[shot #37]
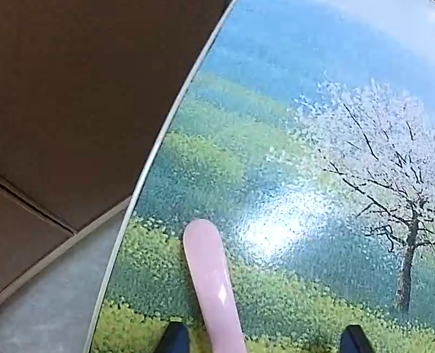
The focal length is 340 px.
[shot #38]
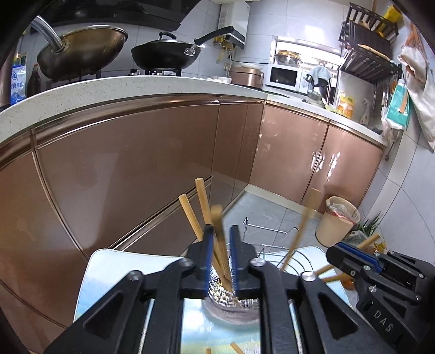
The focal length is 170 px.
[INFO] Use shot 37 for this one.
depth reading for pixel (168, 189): 5.5 inches.
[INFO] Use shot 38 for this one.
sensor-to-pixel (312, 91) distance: 42.5 inches.
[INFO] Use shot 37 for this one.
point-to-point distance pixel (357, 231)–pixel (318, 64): 3.6 inches.
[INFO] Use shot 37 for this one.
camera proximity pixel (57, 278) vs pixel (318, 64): Pixel (318, 64).
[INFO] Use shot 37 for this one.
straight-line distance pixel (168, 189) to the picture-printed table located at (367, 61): 5.3 inches.
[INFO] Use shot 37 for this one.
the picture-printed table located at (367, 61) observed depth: 7.0 inches.
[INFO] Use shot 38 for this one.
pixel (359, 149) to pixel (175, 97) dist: 43.2 inches.
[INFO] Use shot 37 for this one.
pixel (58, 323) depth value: 21.1 inches.
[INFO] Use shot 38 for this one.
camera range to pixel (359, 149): 31.1 inches.
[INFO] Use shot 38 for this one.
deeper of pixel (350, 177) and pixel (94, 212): Pixel (350, 177).
